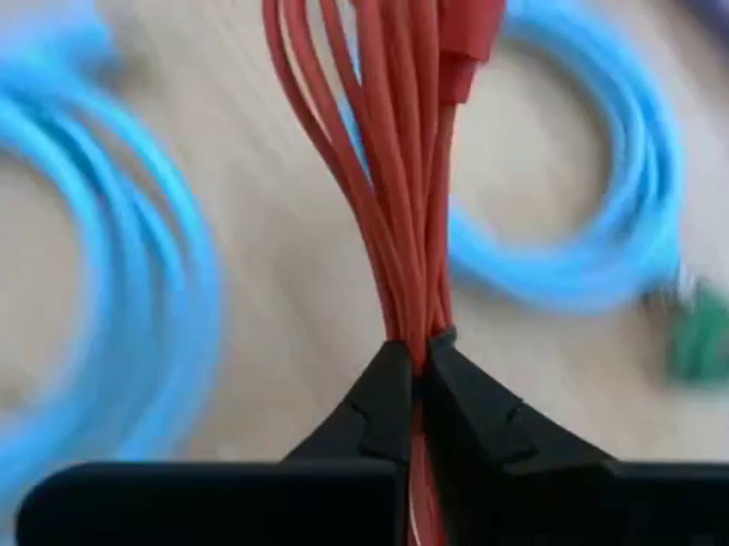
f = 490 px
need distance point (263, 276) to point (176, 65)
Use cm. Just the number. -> 8.0
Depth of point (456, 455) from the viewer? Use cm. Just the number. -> 7.3
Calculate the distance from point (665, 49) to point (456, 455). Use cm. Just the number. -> 27.4
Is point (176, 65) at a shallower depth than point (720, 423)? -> Yes
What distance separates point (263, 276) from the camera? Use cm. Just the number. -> 16.2
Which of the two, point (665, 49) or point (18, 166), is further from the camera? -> point (665, 49)
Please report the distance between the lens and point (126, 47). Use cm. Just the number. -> 16.5
